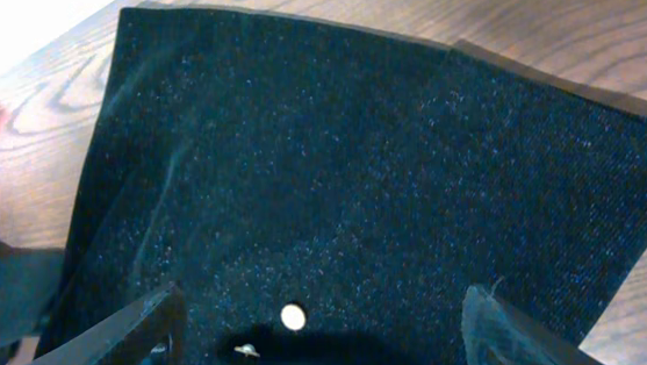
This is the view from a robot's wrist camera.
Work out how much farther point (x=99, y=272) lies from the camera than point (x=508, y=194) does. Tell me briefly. Estimated 158 millimetres.
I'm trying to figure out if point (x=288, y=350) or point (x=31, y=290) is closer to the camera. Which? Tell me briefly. Point (x=288, y=350).
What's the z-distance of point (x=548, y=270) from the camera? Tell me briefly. I'd estimate 259 millimetres.
